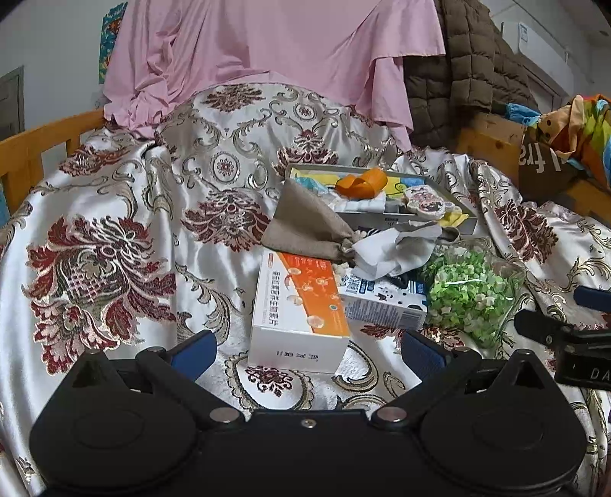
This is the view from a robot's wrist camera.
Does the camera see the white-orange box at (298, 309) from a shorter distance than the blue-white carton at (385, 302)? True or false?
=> True
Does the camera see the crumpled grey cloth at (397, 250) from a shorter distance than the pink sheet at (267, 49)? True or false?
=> True
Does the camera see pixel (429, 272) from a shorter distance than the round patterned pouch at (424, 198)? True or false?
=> True
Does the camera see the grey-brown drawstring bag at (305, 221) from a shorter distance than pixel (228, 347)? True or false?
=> False
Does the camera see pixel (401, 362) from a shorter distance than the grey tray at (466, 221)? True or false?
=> True
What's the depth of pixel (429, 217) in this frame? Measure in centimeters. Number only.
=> 42.3
